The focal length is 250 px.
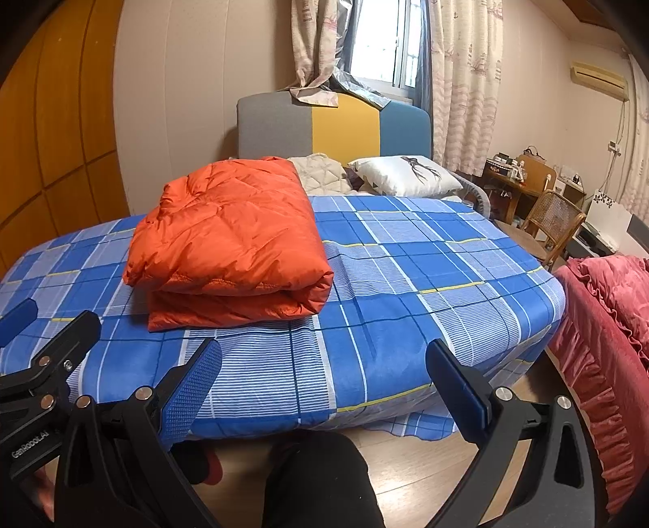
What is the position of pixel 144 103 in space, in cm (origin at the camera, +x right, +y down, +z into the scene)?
(-118.4, -110.9, 104.0)

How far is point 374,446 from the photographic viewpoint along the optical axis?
2.153ft

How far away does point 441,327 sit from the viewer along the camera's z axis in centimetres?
33.8

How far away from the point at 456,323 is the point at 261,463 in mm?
677

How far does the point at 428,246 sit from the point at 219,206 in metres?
0.45

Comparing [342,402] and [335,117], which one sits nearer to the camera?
[342,402]

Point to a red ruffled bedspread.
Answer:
(609, 324)

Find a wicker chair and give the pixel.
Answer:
(546, 219)

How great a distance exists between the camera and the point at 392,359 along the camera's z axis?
11.62 inches

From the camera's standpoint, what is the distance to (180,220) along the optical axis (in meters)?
0.26

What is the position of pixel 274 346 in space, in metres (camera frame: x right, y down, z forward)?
(-0.060, 0.092, 0.296)

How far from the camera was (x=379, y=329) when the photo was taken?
0.33m

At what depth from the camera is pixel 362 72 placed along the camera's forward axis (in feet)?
4.26

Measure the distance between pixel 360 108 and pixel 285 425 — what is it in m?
1.46

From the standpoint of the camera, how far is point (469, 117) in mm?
1341

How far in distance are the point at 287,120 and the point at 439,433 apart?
61.16 inches

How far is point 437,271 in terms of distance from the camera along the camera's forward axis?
1.493ft

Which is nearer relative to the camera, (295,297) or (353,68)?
(295,297)

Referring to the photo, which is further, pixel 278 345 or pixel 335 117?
pixel 335 117
